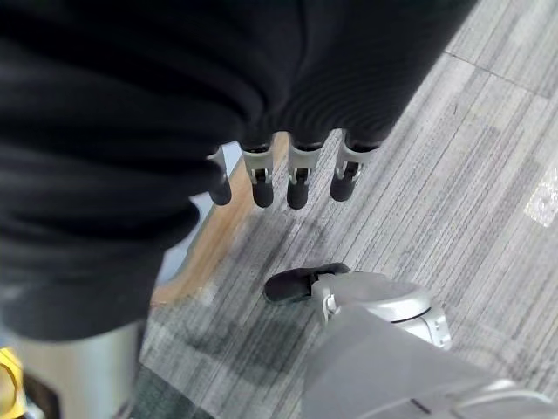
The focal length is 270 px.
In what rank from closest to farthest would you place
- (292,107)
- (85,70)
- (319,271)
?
(85,70) → (292,107) → (319,271)

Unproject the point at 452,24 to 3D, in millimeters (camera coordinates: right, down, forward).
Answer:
(43, -46, 64)

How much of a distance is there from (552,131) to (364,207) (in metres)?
0.374

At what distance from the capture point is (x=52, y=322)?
3.25 inches

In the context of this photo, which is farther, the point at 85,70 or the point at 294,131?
the point at 294,131

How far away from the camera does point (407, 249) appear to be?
54.5cm

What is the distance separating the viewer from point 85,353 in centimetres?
9.4

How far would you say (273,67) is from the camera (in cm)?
6.2

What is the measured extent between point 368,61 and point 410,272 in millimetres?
560

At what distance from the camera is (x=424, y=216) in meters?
0.542

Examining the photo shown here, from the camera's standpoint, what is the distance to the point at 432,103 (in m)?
0.543

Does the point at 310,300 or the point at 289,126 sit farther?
the point at 310,300

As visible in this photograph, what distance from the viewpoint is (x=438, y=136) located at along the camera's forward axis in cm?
54.1

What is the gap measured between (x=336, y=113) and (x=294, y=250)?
490 mm

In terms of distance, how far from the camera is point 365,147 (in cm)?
13.2

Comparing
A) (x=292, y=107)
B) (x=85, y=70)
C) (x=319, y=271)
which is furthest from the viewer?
(x=319, y=271)

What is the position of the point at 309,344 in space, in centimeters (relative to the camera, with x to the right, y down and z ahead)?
(8.8, 24.7, 56.1)

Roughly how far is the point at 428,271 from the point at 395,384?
43.7 cm

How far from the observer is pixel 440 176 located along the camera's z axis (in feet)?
1.772

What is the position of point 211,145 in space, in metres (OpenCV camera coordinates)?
(-0.013, -0.019, 0.068)

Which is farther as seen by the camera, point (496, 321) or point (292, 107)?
point (496, 321)

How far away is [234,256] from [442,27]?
53.9 centimetres

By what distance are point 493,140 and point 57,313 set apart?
0.694m
